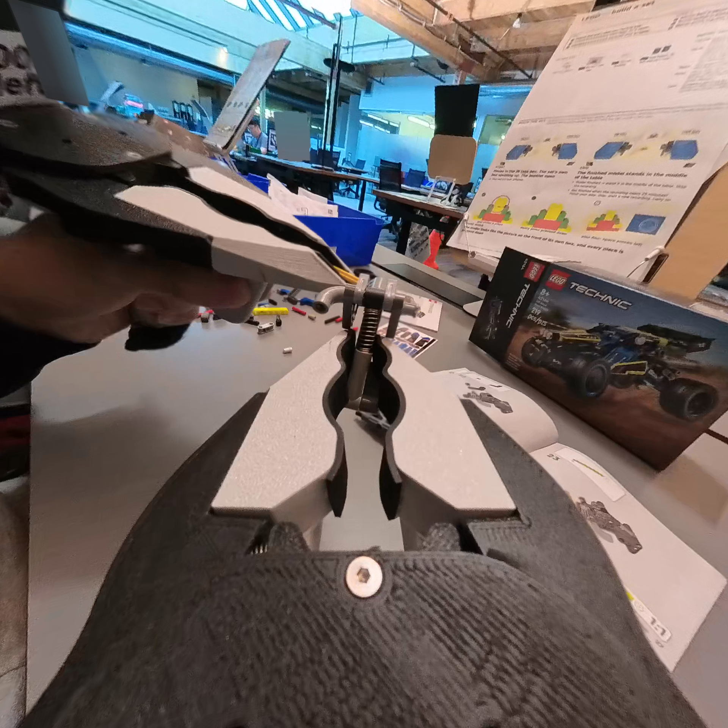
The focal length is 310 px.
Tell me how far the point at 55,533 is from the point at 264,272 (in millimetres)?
182

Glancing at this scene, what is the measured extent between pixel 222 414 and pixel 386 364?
20.1 centimetres

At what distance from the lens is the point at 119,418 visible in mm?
236

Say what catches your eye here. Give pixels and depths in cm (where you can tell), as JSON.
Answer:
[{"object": "open instruction booklet", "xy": [590, 512]}, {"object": "yellow axle", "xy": [348, 277]}, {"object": "grey cross beam", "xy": [374, 295], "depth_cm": 12.1}]

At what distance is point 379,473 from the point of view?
22.1 centimetres

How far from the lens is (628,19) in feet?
1.517

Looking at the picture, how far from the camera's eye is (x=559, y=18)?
4640 millimetres

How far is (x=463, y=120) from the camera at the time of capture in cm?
174.7

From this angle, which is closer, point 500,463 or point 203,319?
point 500,463

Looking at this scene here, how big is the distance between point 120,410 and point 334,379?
23.3 cm

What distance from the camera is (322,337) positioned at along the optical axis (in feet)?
1.312

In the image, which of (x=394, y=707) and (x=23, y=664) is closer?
(x=394, y=707)

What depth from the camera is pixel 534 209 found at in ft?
1.547

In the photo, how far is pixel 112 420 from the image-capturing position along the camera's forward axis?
233 mm

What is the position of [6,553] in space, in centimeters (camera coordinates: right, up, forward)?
(-22.3, -11.8, 19.1)

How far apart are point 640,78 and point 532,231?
0.236m

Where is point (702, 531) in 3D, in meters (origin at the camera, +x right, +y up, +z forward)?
(0.273, -0.135, 0.246)

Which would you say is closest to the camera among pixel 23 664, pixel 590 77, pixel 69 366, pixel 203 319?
pixel 23 664
